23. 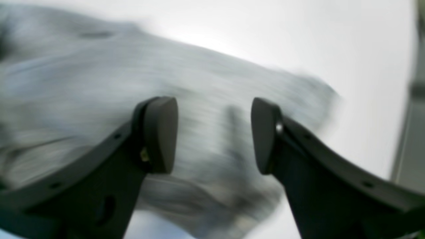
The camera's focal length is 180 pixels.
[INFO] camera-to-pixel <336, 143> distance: 217 mm
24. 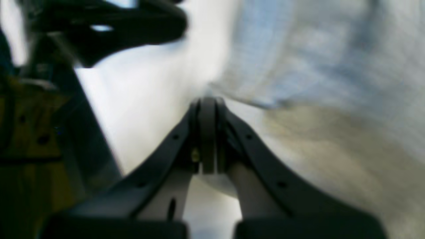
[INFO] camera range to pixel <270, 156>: 71 mm
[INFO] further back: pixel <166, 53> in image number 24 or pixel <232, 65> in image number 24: Pixel <166, 53> in image number 24
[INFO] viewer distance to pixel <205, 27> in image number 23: 164 mm
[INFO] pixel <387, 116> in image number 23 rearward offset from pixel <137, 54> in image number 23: 73 mm
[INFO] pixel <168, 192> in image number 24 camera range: 66 mm
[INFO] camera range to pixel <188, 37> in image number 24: 211 mm
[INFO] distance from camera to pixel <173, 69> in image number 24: 213 mm
